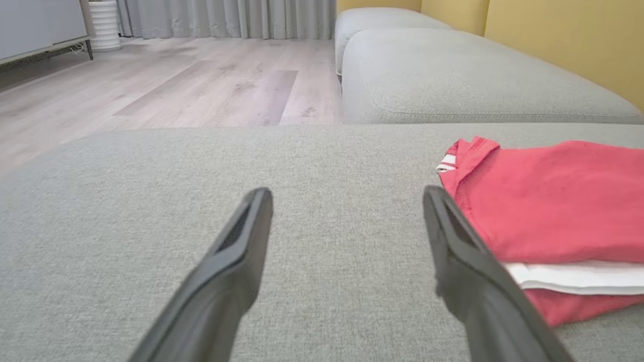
Going by depth from the camera, is the spot at <33, 16> the nearer one relative to the spot at <262, 1>?
Options: Yes | No

Yes

Going by depth from the camera, is the spot at <40, 345> the nearer one relative to the spot at <509, 61>?
Options: Yes | No

Yes

Going by depth from the camera, is the spot at <277, 1> the nearer one relative to the spot at <627, 227>?
Options: Yes | No

No

